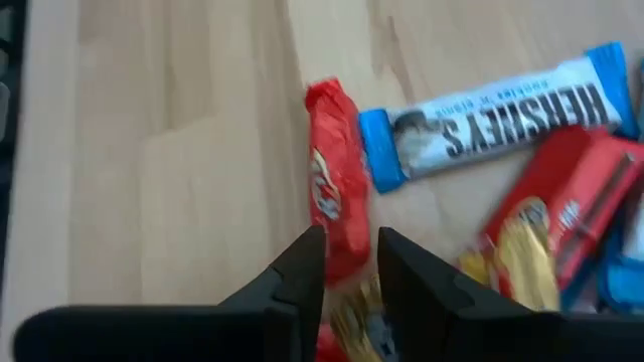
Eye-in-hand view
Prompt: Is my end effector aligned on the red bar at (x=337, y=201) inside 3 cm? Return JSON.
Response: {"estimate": true}

